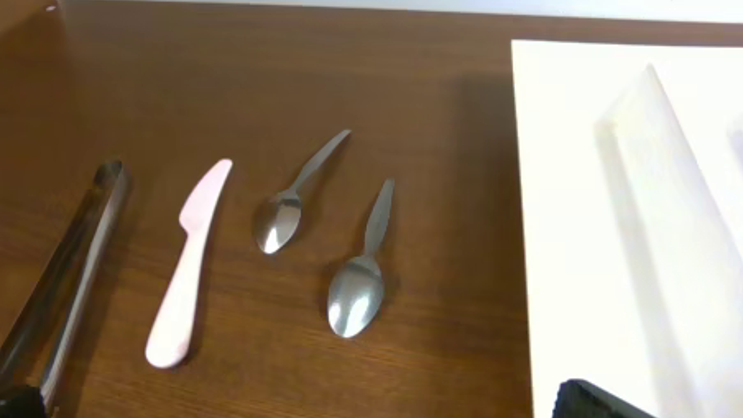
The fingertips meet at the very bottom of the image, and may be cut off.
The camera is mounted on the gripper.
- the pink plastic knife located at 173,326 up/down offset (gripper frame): down: 3.8 inches
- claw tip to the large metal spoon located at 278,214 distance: 9.2 inches
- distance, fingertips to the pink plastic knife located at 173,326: 7.6 inches
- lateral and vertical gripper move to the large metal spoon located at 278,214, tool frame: left: 0.6 inches, down: 2.6 inches
